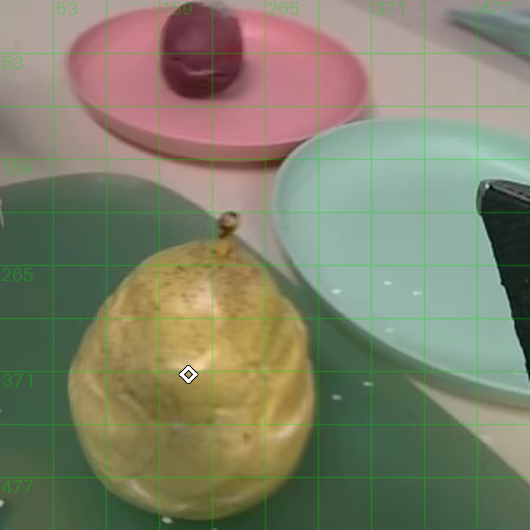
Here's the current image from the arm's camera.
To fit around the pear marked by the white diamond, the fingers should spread 7.3 cm.
